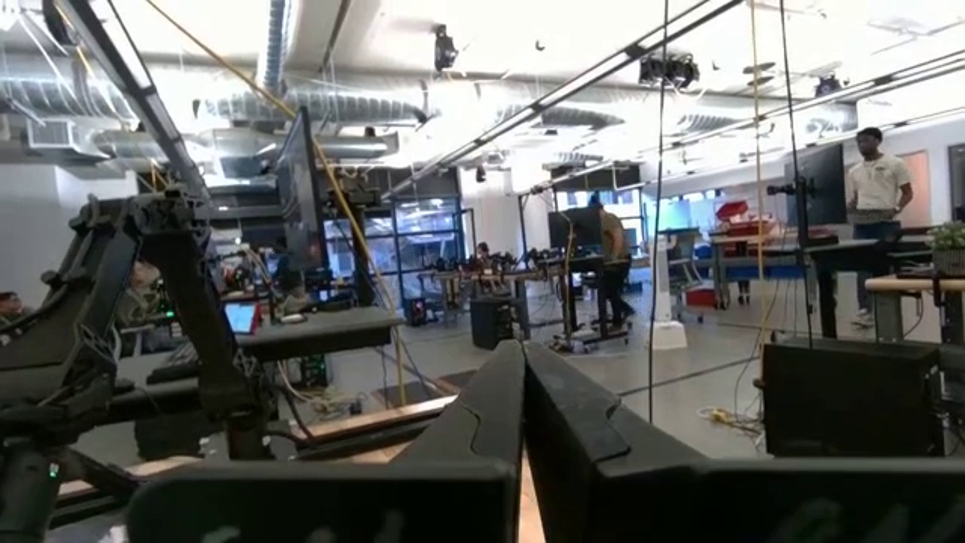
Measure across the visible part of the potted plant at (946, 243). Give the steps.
Physical size ≈ 21.7 cm
Opposite edges: (946, 223), (946, 275)
Size in the image = 275 − 223 = 52 px
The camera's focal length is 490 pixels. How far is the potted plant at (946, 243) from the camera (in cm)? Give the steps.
Distance = focal length × physical size / size in the image = 490 × 21.7 / 52 = 204.5 cm
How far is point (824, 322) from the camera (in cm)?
298.8
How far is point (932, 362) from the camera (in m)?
1.86
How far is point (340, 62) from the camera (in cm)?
452.8
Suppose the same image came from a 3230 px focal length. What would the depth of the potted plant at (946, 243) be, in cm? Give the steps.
Distance = focal length × physical size / size in the image = 3230 × 21.7 / 52 = 1347.9 cm
